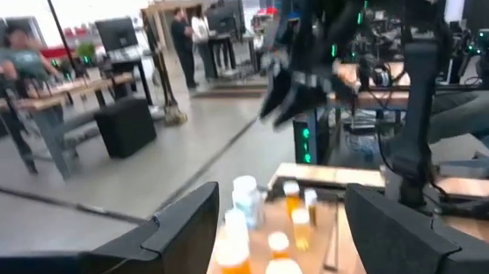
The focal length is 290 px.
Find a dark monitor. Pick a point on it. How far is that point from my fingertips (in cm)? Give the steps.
Where the fingertips would meet: at (288, 196), depth ≈ 11.0 cm
Dark monitor: at (116, 30), depth ≈ 358.2 cm
Ahead = object depth − fingertip depth = 358.2 − 11.0 = 347.2 cm
Right of the fingertips ≈ -185.7 cm
Down from the fingertips ≈ -150.3 cm
Total distance = √(ahead² + right² + down²) = √(347.2² + (-185.7)² + (-150.3)²) = 421.5 cm
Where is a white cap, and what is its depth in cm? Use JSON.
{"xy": [310, 194], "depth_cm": 49.0}
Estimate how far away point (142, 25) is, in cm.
460.6
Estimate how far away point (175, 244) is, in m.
0.063
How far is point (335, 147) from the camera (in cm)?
271.7
